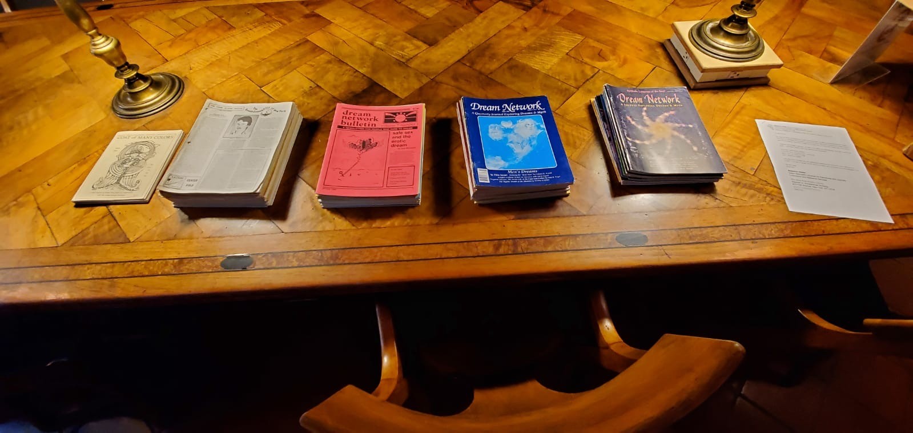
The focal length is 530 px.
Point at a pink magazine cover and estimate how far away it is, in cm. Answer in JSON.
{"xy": [373, 152], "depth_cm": 110.9}
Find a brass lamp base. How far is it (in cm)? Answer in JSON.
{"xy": [726, 42], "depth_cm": 124.8}
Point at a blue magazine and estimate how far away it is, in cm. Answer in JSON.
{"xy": [514, 143], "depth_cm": 110.0}
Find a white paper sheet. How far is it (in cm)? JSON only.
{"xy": [821, 171], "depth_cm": 108.2}
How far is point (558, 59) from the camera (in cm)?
134.8
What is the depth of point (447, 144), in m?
1.155
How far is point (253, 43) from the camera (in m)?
1.421
